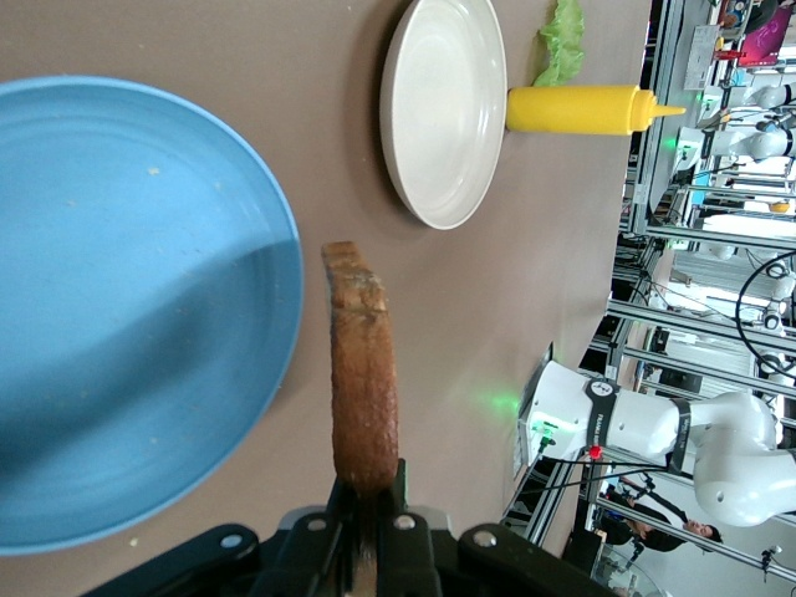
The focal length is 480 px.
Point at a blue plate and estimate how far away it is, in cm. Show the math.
Pixel: (153, 279)
Opposite edges: (151, 88), (151, 514)
Size in pixels = 514 - 88 = 426 px
Real size ≈ 19.8 cm
Depth = focal length * real size / size in pixels = 480 * 19.8 / 426 = 22.3 cm
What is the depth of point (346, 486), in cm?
13.8
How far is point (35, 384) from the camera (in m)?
0.194
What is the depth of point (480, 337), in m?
0.647
